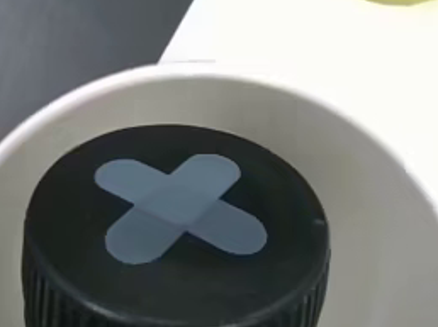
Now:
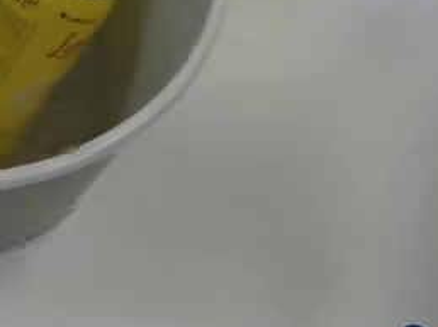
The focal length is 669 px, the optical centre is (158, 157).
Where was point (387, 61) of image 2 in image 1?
out of view
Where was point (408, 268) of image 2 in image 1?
out of view
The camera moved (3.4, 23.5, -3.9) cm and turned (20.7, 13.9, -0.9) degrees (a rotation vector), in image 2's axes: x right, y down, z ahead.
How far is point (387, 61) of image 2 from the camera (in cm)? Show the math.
Match in image 1: out of view, so can't triangulate
Estimated depth: about 54.4 cm
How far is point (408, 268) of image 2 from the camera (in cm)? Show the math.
Match in image 1: out of view, so can't triangulate
Estimated depth: about 47.9 cm
